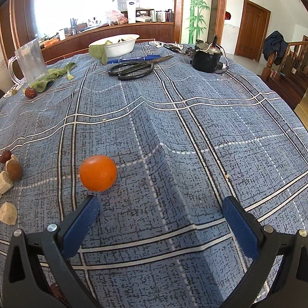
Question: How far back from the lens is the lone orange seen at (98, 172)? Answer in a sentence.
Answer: In camera coordinates, the lone orange seen at (98, 172) has a depth of 10.4 cm.

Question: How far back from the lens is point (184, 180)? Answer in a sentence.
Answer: In camera coordinates, point (184, 180) has a depth of 11.7 cm.

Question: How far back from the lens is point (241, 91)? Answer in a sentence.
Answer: In camera coordinates, point (241, 91) has a depth of 22.2 cm.

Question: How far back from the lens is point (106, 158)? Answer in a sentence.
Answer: In camera coordinates, point (106, 158) has a depth of 11.3 cm.

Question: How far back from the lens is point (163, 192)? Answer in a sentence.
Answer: In camera coordinates, point (163, 192) has a depth of 11.1 cm.

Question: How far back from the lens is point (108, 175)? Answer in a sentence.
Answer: In camera coordinates, point (108, 175) has a depth of 10.7 cm.

